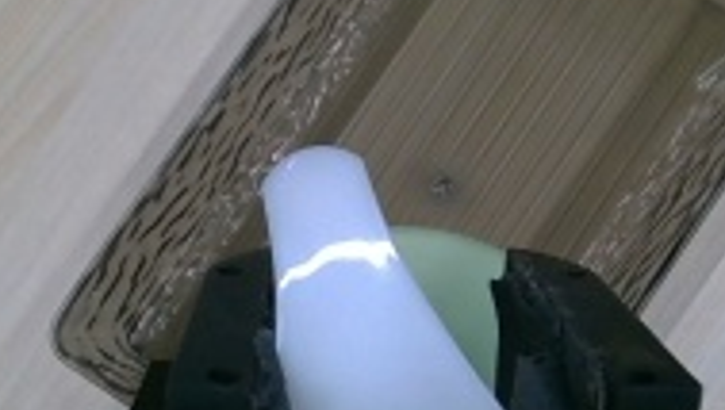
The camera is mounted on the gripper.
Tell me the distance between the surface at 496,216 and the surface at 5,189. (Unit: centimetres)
The real-world distance between the surface at 496,216 and the surface at 5,189 is approximately 20.9cm.

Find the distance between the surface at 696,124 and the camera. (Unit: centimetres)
The range from the camera to the surface at 696,124 is 34.8cm.

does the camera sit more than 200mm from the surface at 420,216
Yes

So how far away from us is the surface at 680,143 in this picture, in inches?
From the lens, the surface at 680,143 is about 13.6in away.

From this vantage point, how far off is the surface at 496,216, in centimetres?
The surface at 496,216 appears at a camera distance of 34.7cm.

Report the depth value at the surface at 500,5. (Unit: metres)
Seen from the camera, the surface at 500,5 lies at a depth of 0.360m.

